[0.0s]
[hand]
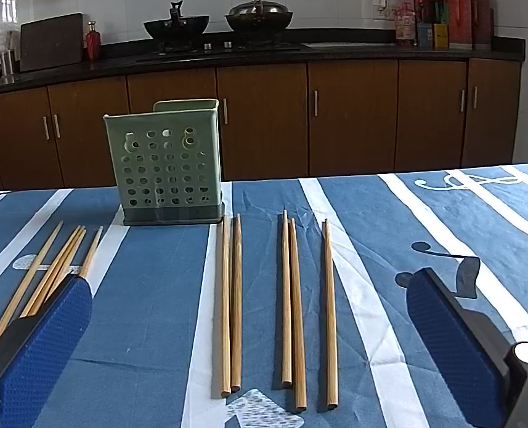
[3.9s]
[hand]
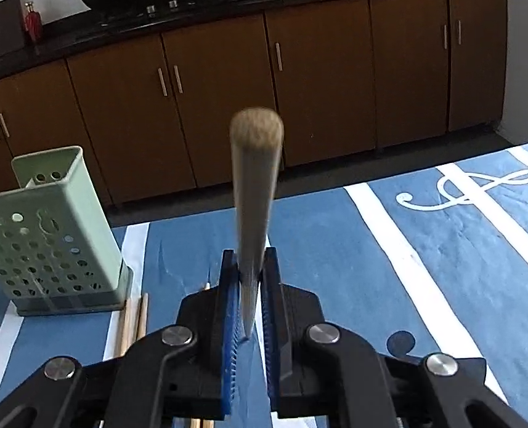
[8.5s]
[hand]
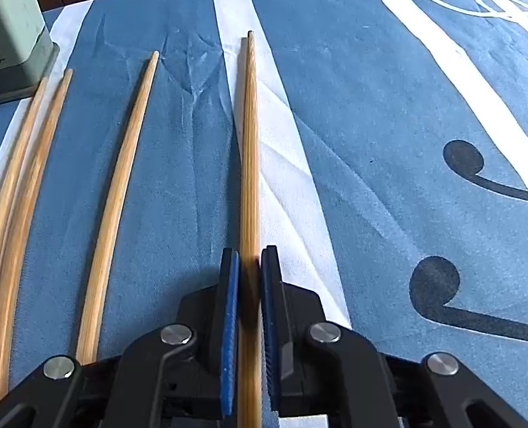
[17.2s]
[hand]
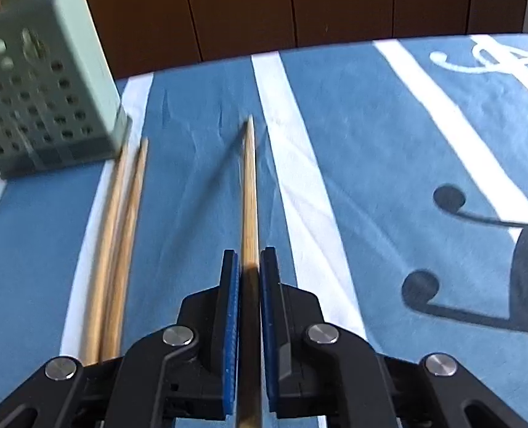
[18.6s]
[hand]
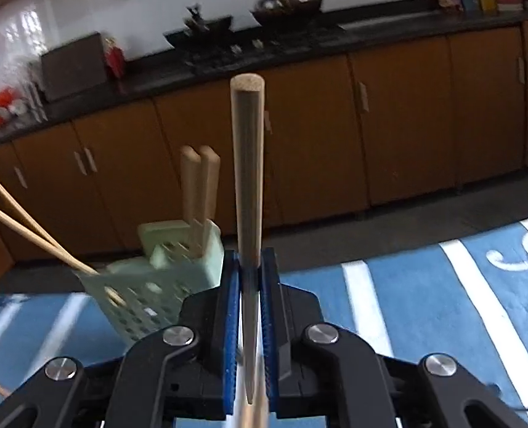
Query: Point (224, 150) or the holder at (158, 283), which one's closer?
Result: the holder at (158, 283)
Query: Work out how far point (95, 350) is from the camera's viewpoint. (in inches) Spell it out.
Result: seventeen inches
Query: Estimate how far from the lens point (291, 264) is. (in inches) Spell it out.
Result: sixty inches
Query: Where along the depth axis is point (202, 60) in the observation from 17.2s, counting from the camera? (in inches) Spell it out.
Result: fifty-six inches
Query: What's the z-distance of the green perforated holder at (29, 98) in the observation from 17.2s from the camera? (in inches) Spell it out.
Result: nine inches
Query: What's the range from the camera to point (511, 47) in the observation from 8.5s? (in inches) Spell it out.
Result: nine inches
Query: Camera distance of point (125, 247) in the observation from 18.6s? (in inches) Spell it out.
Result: sixty-nine inches
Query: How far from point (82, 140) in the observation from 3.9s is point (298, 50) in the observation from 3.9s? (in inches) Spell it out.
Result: thirty-seven inches
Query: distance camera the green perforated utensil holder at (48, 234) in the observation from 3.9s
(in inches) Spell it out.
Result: eleven inches
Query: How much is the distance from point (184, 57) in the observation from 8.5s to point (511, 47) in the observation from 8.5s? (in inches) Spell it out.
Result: ten inches
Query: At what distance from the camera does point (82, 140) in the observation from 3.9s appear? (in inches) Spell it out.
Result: fifty-five inches
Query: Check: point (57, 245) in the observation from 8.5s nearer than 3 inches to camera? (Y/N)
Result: N
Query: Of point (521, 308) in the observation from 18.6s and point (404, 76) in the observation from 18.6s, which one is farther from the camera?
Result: point (404, 76) in the observation from 18.6s
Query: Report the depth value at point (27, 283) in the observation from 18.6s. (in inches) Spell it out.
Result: sixty-eight inches
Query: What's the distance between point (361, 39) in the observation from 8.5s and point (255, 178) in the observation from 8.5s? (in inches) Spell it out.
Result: five inches
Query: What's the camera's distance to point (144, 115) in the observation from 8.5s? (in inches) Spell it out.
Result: seven inches
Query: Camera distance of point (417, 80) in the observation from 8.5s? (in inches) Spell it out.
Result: eight inches
